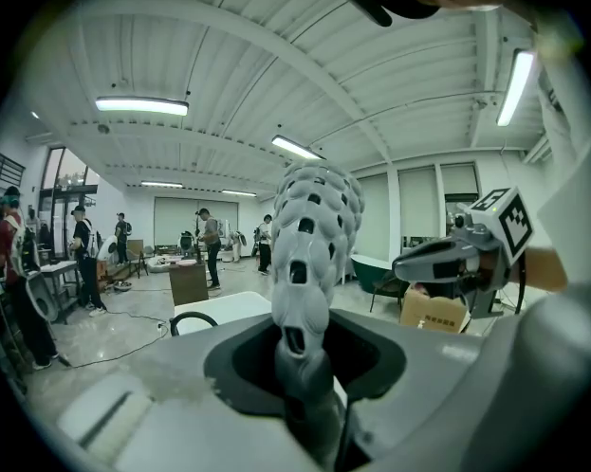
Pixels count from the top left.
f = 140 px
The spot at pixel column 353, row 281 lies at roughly 3.013 m from the camera.
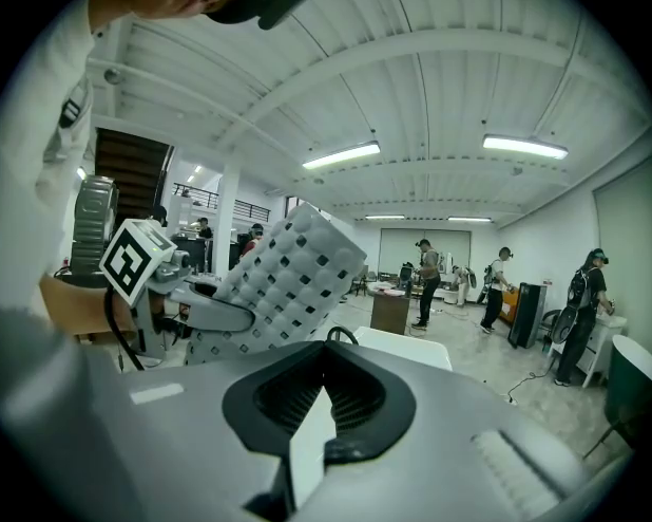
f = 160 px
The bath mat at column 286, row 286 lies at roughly 0.180 m from the camera.
